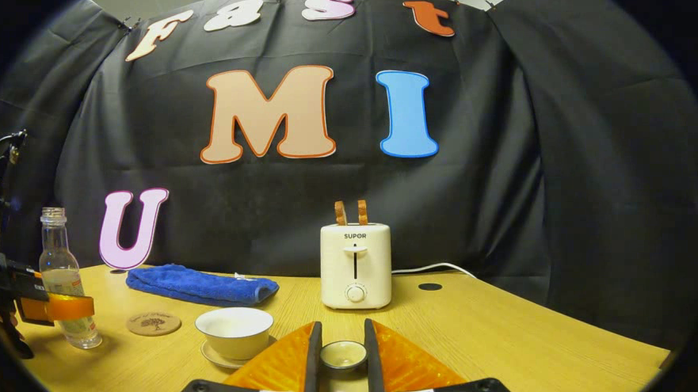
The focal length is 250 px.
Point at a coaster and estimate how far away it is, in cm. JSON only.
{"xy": [150, 324], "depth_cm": 26.9}
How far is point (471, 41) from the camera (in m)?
0.683
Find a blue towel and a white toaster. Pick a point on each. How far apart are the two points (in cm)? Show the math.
Blue towel: at (167, 280), depth ≈ 44.8 cm
White toaster: at (354, 242), depth ≈ 42.1 cm
Offset in the image plane ≈ 42.7 cm
Depth offset = 44.8 - 42.1 = 2.7 cm
Total distance = √(offset in the image plane² + depth offset²) = √(42.7² + 2.7²) = 42.8 cm
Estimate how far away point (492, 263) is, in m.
0.646
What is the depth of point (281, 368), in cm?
8.5
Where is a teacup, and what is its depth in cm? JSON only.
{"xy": [234, 328], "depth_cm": 25.5}
